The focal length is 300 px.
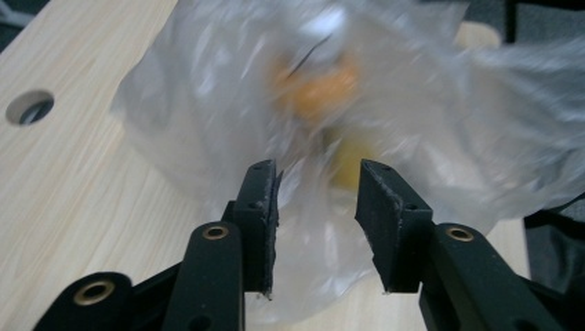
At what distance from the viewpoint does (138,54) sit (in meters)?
0.363

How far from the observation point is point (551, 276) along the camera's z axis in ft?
1.100

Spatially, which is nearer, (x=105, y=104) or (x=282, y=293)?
(x=282, y=293)

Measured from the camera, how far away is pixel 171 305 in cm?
5.0

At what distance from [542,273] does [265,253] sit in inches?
15.80

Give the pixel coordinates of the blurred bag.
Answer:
(207, 104)

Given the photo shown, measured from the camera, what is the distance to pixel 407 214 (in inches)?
2.92

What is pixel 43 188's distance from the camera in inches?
11.17

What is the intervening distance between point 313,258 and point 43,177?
0.271 metres

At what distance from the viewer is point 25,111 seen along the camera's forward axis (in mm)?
330

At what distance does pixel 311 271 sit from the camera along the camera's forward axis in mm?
243

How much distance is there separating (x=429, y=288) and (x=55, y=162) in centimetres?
35.1

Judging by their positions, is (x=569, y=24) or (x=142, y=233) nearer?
(x=142, y=233)

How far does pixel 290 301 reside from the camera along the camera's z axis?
24.1 centimetres

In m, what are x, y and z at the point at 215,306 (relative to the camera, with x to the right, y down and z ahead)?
(-0.013, 0.024, 0.050)

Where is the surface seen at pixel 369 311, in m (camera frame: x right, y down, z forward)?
(0.061, 0.116, 0.238)

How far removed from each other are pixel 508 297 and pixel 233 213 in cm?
5.9

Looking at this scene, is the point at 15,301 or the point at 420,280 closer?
the point at 420,280
